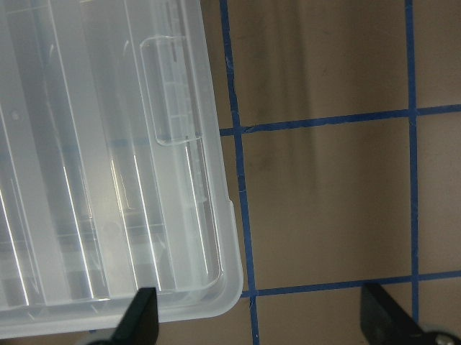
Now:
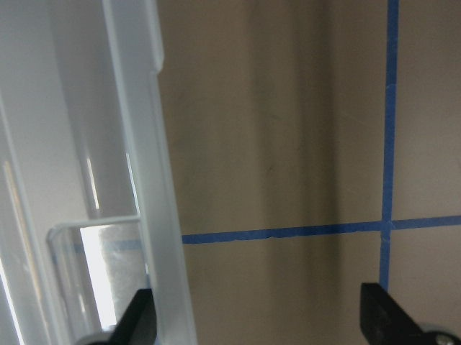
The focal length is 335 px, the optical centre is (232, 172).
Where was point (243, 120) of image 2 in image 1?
[304, 36]
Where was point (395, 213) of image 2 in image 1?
[418, 102]
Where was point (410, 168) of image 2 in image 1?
[427, 67]
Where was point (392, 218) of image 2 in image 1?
[417, 107]
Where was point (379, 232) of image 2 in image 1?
[408, 118]
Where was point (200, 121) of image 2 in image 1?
[274, 38]
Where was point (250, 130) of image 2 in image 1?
[309, 43]
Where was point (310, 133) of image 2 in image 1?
[352, 43]
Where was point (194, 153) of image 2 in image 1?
[270, 62]
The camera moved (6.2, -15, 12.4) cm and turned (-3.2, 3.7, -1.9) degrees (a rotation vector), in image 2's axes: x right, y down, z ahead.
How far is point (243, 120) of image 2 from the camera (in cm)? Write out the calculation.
In image 1: (304, 36)
Lens distortion: small
With the camera's turn undone = (304, 36) rotated by (3.2, -3.7, 1.9) degrees = (288, 18)
Parallax in y = 18 − 120 = -102 px
Pixels from centre = 18 − 172 = -154 px
Depth = (focal length × move down − pixels from centre × move ahead) / parallax = (335 × (-15) − (-154) × 12.4) / (-102) = (-5025 − (-1909.6)) / (-102) = -3115.4 / (-102) = 30.5 cm
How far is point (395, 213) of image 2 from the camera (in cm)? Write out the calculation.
In image 1: (418, 102)
Lens distortion: small
With the camera's turn undone = (418, 102) rotated by (3.2, -3.7, 1.9) degrees = (395, 91)
Parallax in y = 91 − 213 = -122 px
Pixels from centre = 91 − 172 = -81 px
Depth = (focal length × move down − pixels from centre × move ahead) / parallax = (335 × (-15) − (-81) × 12.4) / (-122) = (-5025 − (-1004.4)) / (-122) = -4020.6 / (-122) = 33.0 cm
